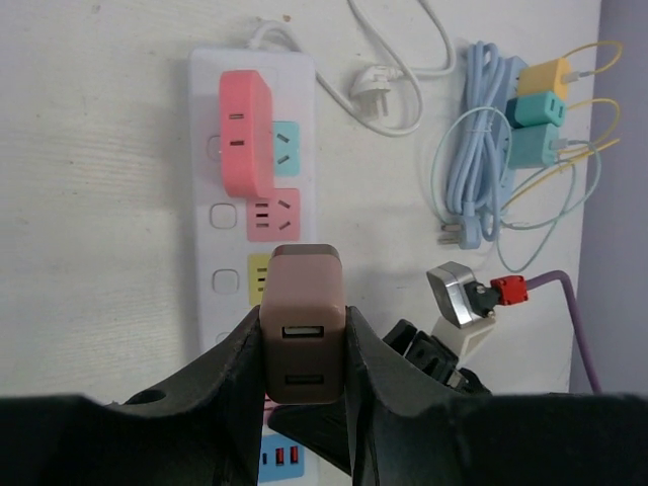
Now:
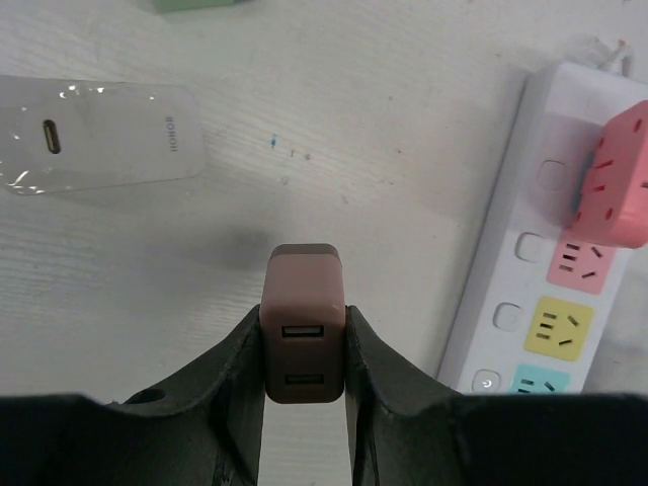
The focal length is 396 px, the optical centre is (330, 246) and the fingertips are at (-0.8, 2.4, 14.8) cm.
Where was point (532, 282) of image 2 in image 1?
[236, 246]
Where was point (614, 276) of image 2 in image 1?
[307, 221]
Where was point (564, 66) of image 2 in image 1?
[198, 51]
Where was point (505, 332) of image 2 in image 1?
[228, 295]
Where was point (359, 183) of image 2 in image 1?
[35, 202]
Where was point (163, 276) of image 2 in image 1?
out of view
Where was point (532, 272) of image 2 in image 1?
[233, 237]
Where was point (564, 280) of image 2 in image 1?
[264, 236]
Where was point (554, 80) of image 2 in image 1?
[192, 65]
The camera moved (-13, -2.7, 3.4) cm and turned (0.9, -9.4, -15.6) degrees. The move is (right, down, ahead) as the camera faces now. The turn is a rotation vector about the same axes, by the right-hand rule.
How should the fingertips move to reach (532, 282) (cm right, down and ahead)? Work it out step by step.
Same point in image 1: (236, 246)
Lens distortion: small
Without the rotation = (236, 246) rotated by (-0.9, 9.4, 15.6) degrees = (304, 236)
Shift in x = 304 - 532 = -228 px
Pixels from centre = 304 - 330 = -26 px
Depth = (focal length × move right - pixels from centre × move ahead) / shift = (396 × (-13) - (-26) × 3.4) / (-228) = (-5148 - (-88.4)) / (-228) = -5059.6 / (-228) = 22.2 cm
Right of the camera = (x - centre x) × depth / focal length = (532 - 330) × 22.2 / 396 = 11.3 cm
Down from the camera = (y - centre y) × depth / focal length = (282 - 246) × 22.2 / 396 = 2.0 cm
From the fingertips = (right, down, depth) - fingertips = (11.3, 2.0, 22.2) - (-0.8, 2.4, 14.8) = (12.1, -0.4, 7.4) cm
Between the fingers? no
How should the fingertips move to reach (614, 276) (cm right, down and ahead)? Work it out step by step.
Same point in image 1: (307, 221)
Lens distortion: small
Without the rotation = (307, 221) rotated by (-0.9, 9.4, 15.6) degrees = (378, 231)
Shift in x = 378 - 614 = -236 px
Pixels from centre = 378 - 330 = 48 px
Depth = (focal length × move right - pixels from centre × move ahead) / shift = (396 × (-13) - 48 × 3.4) / (-236) = (-5148 - 163.2) / (-236) = -5311.2 / (-236) = 22.5 cm
Right of the camera ≈ 16.3 cm
Down from the camera ≈ 1.8 cm
From the fingertips = (right, down, depth) - fingertips = (16.3, 1.8, 22.5) - (-0.8, 2.4, 14.8) = (17.1, -0.6, 7.7) cm
Between the fingers? no
